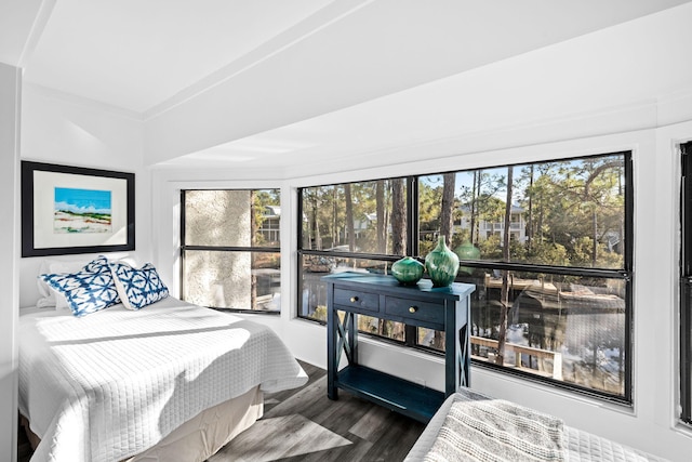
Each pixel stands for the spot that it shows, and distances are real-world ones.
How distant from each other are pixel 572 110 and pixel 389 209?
137cm

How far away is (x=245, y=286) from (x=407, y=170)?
2161 millimetres

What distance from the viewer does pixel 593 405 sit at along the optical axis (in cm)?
179

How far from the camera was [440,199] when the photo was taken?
243cm

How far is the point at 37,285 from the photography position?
2.65 metres

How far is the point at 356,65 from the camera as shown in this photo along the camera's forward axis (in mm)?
1522

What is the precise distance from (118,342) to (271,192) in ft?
6.43

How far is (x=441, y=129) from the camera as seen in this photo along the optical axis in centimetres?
198

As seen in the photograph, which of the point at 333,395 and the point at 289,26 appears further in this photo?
the point at 333,395

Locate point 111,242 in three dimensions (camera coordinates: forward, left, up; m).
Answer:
(3.13, 2.28, -0.12)

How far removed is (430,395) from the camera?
87.4 inches

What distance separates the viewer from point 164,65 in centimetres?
223

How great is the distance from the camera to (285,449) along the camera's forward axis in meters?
1.93

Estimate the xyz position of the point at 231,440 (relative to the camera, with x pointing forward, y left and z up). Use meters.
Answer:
(2.02, 0.72, -1.32)

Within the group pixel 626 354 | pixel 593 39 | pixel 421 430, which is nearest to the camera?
pixel 593 39

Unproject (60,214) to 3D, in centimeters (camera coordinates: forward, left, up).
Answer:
(279, 249, 14)

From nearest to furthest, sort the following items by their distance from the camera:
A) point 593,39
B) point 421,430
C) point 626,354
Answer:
1. point 593,39
2. point 626,354
3. point 421,430

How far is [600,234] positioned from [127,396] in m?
2.61

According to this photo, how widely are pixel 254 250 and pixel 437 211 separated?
1.98 m

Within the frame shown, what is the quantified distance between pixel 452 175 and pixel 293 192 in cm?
163

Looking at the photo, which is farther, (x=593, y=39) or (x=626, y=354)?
(x=626, y=354)

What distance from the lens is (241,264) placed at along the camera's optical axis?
3.50 meters

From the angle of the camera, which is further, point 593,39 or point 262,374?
point 262,374
